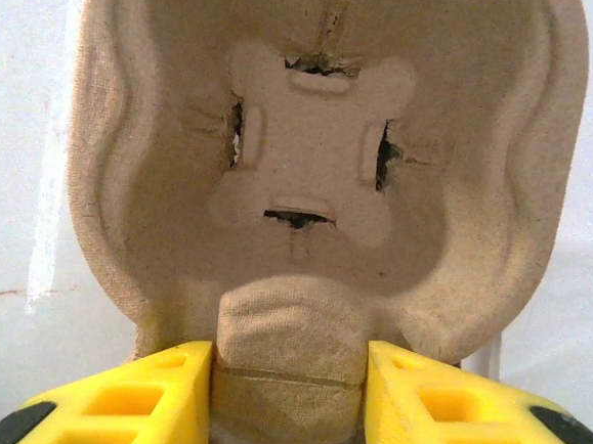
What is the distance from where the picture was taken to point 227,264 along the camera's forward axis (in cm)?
10.1

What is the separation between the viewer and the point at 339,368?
0.288 feet

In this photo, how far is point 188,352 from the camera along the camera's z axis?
83mm

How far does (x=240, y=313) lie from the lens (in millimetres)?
87

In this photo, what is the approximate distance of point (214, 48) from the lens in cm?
10.4

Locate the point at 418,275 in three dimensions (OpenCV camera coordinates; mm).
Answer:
(31, 13, 102)

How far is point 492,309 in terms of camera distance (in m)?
0.088

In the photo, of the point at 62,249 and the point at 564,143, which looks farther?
the point at 62,249

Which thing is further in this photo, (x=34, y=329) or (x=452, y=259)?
(x=34, y=329)

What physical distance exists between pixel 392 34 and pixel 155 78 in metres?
0.060

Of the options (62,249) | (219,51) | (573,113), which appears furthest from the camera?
(62,249)

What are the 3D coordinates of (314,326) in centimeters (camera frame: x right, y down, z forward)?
(0.4, 2.3, 8.7)

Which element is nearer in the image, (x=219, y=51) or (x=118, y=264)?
(x=118, y=264)

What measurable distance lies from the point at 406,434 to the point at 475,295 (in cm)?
4.0

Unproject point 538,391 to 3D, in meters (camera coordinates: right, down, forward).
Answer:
(0.078, 0.055, 0.132)

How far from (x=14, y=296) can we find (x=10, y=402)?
1.81 inches

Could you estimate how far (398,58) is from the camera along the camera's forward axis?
108mm

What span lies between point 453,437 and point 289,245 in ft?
0.203

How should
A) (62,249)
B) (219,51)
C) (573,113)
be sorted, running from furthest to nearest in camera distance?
(62,249), (219,51), (573,113)

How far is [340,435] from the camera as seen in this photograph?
3.55 inches

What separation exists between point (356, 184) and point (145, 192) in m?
0.061

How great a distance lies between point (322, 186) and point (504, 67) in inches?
2.17

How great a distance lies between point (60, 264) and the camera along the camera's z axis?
0.522 feet
